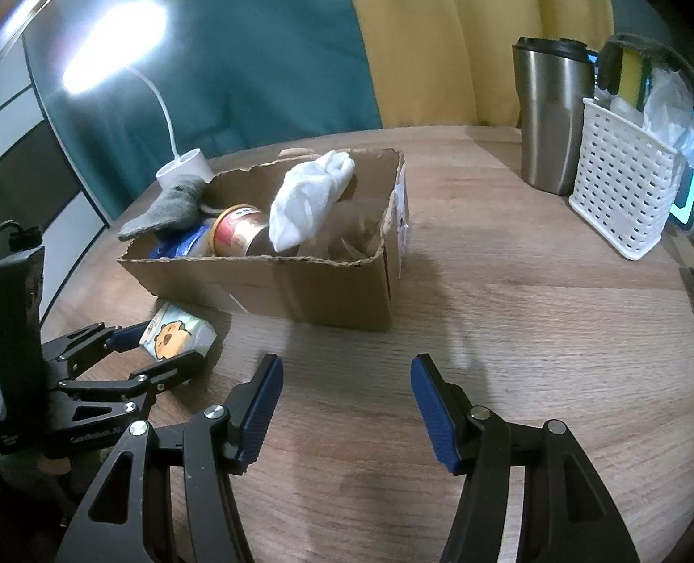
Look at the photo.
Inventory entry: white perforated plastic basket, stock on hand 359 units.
[request] Has the round wooden table located at (529, 329) got more than 330 millimeters of space between it and the camera?
[reply] no
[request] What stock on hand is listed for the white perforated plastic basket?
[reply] 359 units
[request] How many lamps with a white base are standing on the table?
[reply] There is one lamp with a white base.
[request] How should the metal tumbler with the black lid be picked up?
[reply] Upright, gripped around its body.
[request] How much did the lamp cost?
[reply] Can't tell from the photo.
